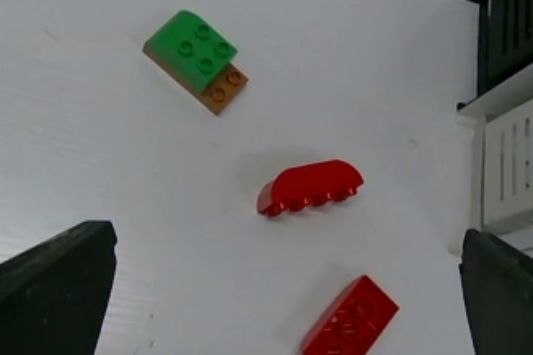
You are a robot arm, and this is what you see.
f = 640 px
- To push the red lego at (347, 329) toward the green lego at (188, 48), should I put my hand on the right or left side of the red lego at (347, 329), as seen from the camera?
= right
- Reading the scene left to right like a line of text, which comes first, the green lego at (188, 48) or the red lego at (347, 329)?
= the green lego
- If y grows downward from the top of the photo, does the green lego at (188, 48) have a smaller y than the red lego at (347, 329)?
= yes
